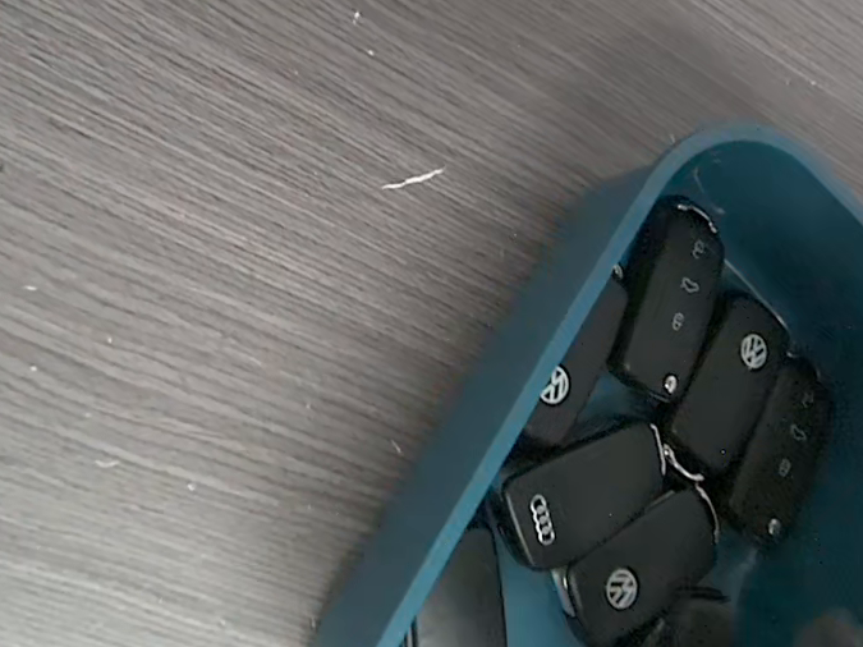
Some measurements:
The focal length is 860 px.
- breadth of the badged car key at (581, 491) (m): 0.03
